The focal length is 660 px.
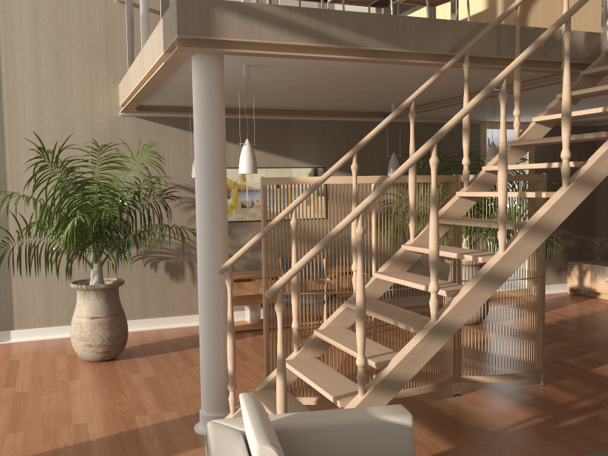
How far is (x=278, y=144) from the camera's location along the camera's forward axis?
25.5 ft

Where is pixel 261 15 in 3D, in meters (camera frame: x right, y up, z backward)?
(-0.26, 1.30, -4.03)

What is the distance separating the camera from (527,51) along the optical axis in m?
3.48

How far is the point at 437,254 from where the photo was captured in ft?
11.0

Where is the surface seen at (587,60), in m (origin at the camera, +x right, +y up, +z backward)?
(2.13, 1.26, -4.96)

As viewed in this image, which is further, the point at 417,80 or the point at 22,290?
the point at 22,290

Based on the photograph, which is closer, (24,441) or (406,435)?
(406,435)

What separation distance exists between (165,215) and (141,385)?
2.52m

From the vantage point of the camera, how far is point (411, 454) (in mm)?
2840

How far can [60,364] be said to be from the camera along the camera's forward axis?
19.4 feet

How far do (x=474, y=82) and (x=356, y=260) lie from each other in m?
2.54

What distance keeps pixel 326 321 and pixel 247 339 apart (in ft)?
8.98

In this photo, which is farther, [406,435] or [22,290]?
[22,290]

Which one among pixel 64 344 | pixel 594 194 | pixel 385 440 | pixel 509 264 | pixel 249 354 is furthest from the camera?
pixel 594 194

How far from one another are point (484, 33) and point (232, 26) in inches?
68.4

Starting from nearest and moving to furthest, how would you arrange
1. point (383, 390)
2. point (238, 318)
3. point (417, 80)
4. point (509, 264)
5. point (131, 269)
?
point (383, 390), point (509, 264), point (417, 80), point (131, 269), point (238, 318)

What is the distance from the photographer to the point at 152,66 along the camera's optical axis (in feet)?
15.7

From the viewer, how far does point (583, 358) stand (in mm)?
5869

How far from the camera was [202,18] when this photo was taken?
391cm

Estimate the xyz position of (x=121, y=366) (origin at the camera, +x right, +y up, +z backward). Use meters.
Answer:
(-1.63, -1.24, -5.83)

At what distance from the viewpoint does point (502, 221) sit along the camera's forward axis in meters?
3.48

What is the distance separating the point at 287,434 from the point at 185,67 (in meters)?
3.11

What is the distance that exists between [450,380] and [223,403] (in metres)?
1.71
